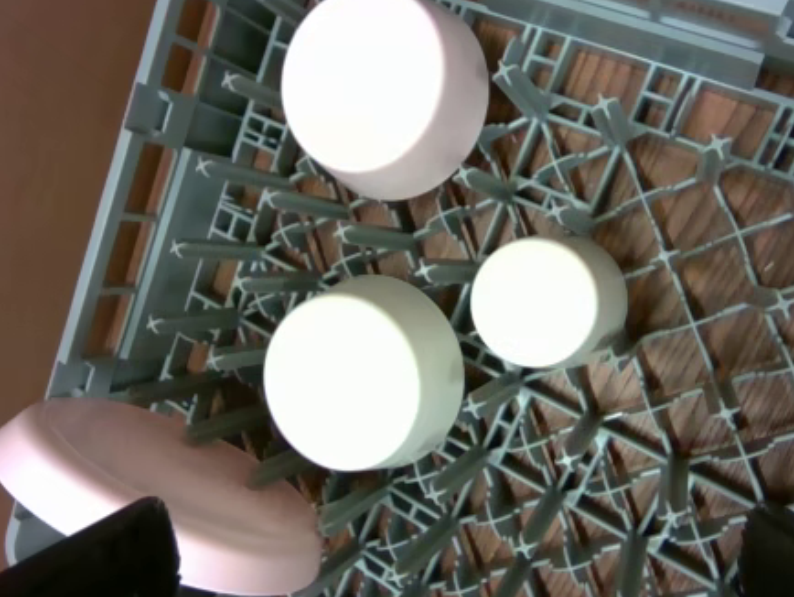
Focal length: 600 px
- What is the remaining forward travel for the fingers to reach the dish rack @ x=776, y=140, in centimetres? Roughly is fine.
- 26 cm.
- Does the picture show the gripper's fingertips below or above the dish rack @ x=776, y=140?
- Below.
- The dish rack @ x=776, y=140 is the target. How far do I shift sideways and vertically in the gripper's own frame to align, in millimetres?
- Right: 173 mm; up: 24 mm.
